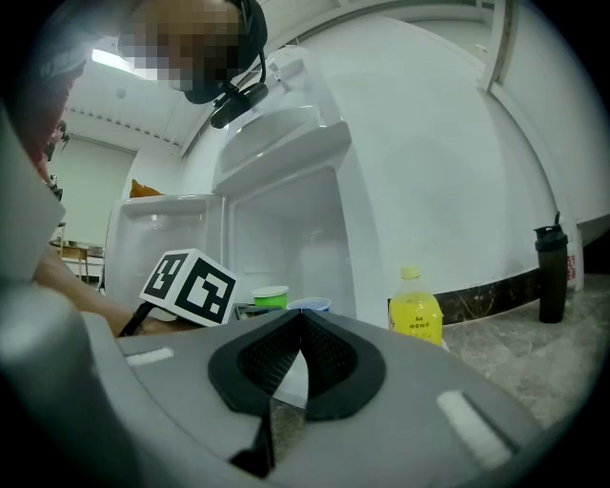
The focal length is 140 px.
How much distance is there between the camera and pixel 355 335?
6.2 cm

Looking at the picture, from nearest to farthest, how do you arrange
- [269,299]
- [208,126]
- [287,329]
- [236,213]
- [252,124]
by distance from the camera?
[287,329]
[252,124]
[269,299]
[236,213]
[208,126]

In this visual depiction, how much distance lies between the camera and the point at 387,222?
0.349 m

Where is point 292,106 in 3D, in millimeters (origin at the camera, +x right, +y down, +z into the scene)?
(-16, -196, 165)

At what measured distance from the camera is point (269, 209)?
323 millimetres

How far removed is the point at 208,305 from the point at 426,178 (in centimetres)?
52.0

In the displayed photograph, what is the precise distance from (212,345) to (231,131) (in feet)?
1.500

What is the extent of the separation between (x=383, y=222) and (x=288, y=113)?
1.083 feet

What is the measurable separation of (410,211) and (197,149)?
300.1cm

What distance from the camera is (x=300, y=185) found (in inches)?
9.31

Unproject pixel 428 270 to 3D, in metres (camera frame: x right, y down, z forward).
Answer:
(0.312, 0.074, 0.287)

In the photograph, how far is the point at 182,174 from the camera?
221.0 cm

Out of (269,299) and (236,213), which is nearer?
(269,299)

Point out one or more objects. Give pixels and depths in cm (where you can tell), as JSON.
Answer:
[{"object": "dark bottle", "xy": [545, 271]}, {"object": "yellow drink bottle", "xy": [416, 310], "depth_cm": 15.1}]

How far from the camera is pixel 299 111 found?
0.544ft

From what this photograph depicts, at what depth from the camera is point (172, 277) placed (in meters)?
0.104

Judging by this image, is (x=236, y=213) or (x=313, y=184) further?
(x=236, y=213)

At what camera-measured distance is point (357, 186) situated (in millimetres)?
170
